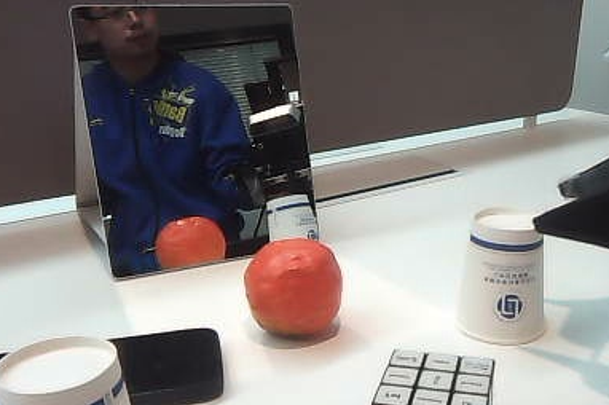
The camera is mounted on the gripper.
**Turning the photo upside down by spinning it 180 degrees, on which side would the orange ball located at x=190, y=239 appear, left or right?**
Right

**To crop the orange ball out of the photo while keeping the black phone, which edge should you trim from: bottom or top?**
Top

